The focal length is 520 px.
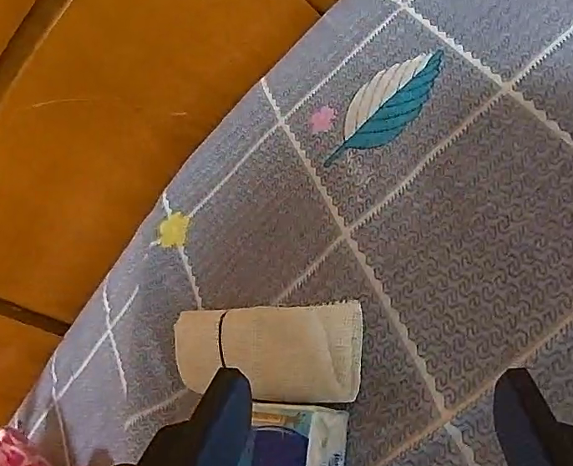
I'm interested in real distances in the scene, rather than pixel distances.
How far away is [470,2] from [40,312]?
0.448 m

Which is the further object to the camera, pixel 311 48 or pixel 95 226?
pixel 95 226

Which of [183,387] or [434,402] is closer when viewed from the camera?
[434,402]

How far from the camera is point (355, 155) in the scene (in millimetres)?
263

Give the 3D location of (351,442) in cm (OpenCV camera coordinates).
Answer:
(2.5, 8.7, 20.0)

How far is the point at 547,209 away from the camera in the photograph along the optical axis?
0.178 metres

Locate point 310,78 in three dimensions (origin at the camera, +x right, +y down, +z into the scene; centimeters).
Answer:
(1.3, -9.9, 31.9)

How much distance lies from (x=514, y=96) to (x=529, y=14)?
5.3 centimetres

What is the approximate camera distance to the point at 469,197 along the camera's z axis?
0.206 m

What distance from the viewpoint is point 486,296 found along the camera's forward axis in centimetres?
18.4

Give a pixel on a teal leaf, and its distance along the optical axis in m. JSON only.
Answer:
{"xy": [387, 107], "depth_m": 0.261}

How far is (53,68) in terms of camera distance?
0.329 meters

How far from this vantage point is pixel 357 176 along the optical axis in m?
0.256

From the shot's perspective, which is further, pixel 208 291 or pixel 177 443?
pixel 208 291

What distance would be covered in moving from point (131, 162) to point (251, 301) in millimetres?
186

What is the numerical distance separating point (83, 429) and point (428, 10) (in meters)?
0.379

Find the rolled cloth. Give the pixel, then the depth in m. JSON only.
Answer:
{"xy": [276, 349], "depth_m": 0.210}

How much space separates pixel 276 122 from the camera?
32.3 centimetres

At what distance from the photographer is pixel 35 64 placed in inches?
12.71
